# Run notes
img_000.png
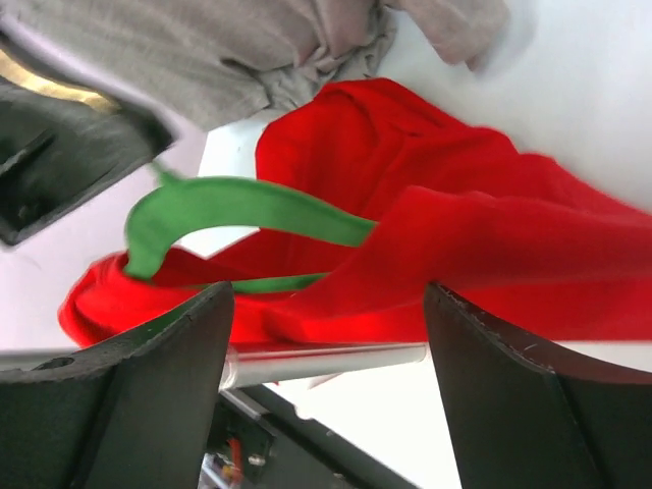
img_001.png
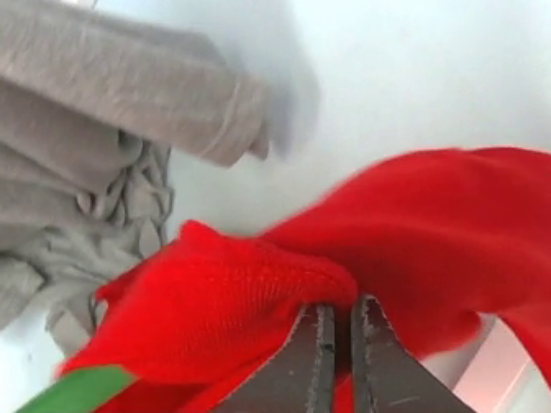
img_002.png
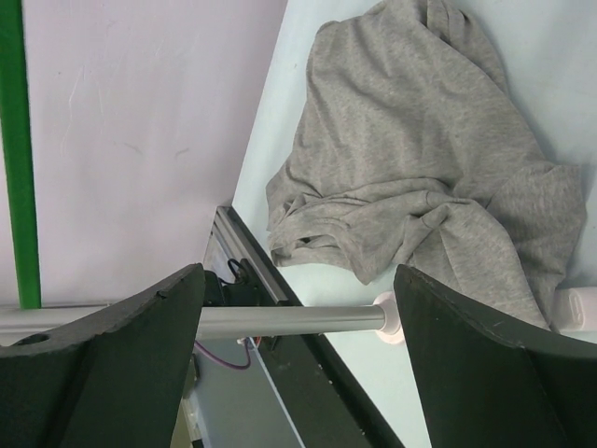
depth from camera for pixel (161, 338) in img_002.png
10.4 cm.
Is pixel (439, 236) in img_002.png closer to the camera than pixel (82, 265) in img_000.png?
Yes.
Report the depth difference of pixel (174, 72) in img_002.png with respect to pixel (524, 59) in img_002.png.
39.6 cm.
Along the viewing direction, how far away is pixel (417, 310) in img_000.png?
19.2 cm.
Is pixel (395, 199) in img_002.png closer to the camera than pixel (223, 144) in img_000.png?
Yes.
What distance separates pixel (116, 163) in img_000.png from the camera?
13.6 cm.
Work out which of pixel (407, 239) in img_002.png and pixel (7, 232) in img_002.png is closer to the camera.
Pixel (407, 239) in img_002.png.
